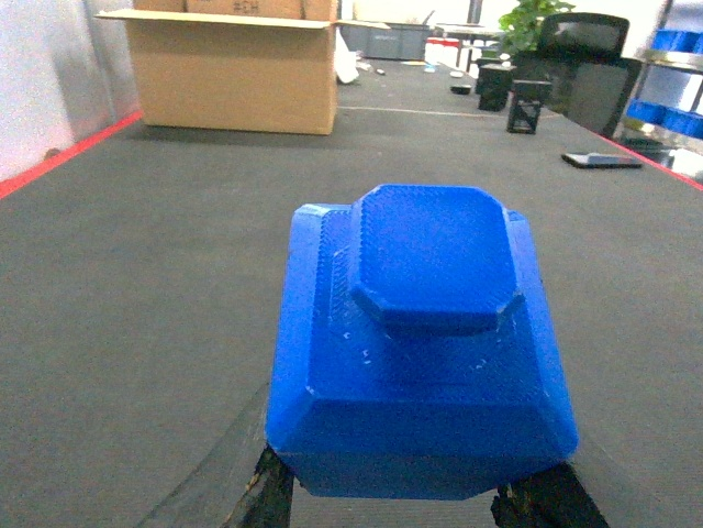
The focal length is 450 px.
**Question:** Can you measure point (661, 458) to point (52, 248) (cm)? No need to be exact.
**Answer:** 69 centimeters.

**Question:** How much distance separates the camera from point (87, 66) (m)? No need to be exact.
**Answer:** 1.00 meters.

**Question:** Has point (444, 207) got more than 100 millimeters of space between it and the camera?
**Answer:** Nope.

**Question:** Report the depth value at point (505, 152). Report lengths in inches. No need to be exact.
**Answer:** 42 inches.

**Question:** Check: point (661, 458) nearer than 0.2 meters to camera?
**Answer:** Nope.

